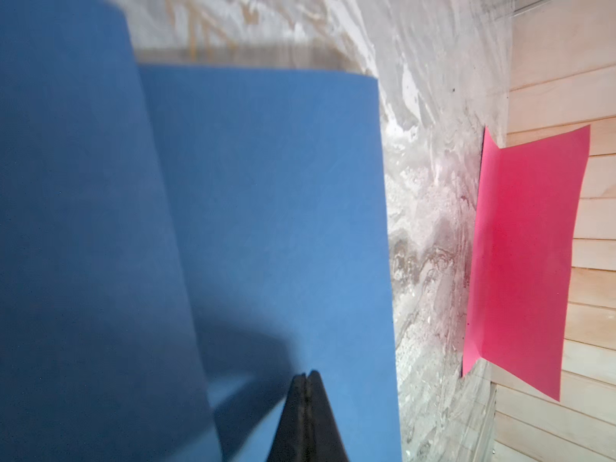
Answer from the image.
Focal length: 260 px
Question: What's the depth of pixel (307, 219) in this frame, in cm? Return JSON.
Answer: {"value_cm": 9.3}

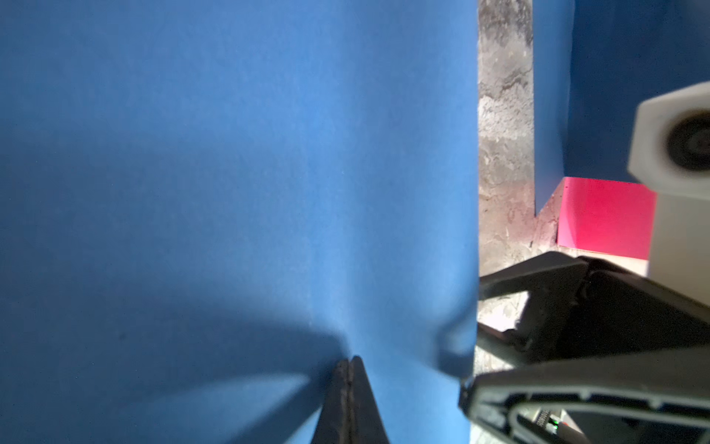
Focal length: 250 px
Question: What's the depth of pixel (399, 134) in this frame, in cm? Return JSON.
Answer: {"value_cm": 8.6}

